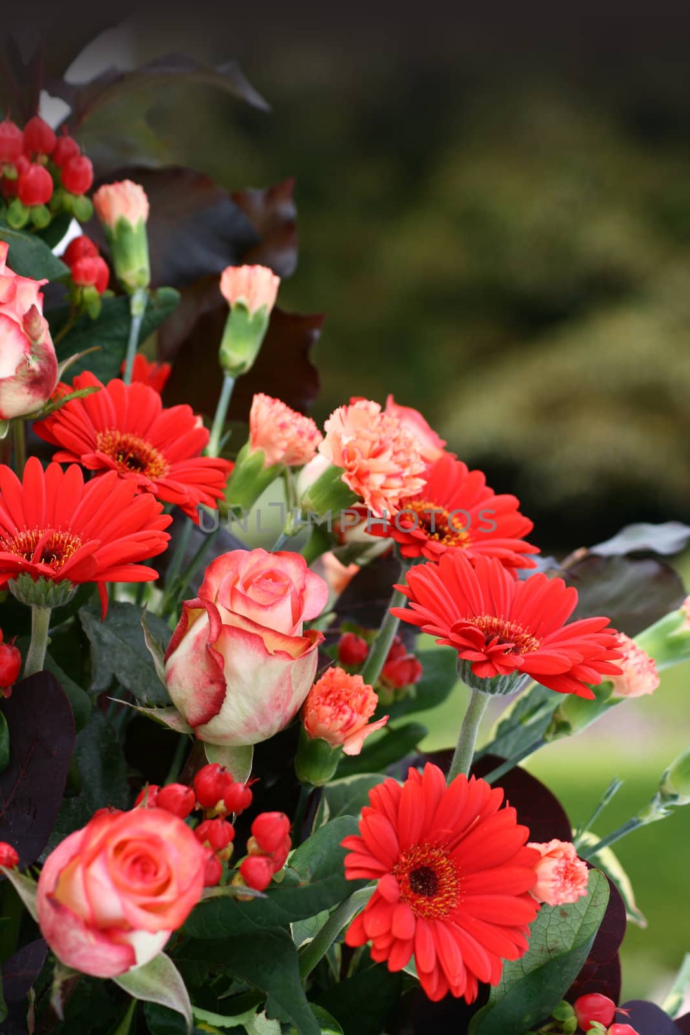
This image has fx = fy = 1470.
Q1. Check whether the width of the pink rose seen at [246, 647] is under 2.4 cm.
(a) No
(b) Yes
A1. (a) No

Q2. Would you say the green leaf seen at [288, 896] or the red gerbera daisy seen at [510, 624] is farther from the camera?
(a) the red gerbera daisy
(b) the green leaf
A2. (a) the red gerbera daisy

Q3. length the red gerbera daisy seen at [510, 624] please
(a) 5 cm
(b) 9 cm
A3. (b) 9 cm

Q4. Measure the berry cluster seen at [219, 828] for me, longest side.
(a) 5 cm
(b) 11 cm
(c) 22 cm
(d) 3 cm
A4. (a) 5 cm

